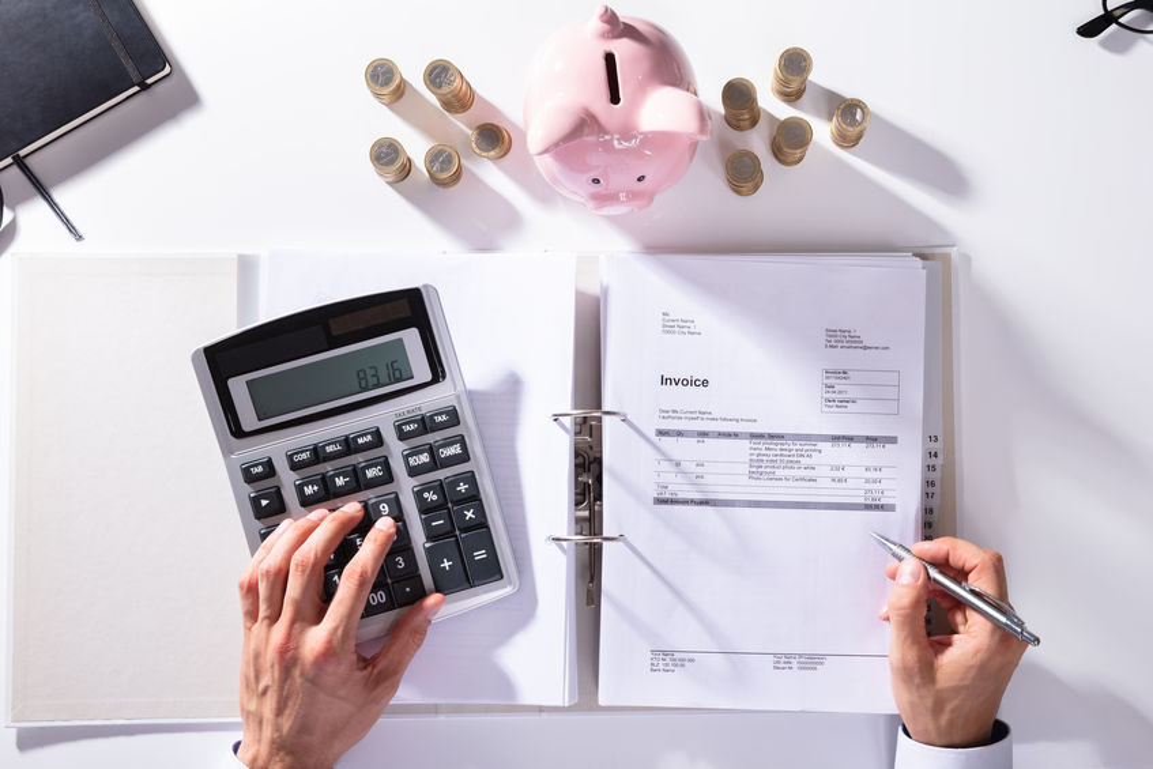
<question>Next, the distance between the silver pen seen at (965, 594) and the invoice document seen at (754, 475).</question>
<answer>14.8 cm.</answer>
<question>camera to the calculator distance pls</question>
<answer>60.1 cm.</answer>
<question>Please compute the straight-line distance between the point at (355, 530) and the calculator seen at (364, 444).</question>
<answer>5.4 cm.</answer>
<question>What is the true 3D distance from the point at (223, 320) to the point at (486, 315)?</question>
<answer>18.2 cm.</answer>
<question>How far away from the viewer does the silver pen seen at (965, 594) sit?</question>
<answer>58.8 cm.</answer>
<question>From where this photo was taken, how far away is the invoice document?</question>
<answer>63.8 cm.</answer>
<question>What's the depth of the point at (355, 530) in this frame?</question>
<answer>60.2 cm.</answer>
